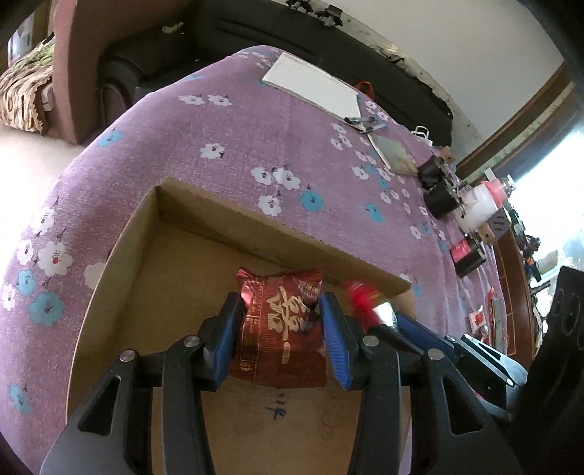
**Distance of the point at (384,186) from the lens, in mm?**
285 mm.

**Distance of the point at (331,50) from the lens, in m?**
0.898 m.

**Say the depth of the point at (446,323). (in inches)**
9.0 in.

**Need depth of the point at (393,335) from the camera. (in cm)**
10.2 cm.

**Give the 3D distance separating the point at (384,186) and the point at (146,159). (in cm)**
28.6 cm.

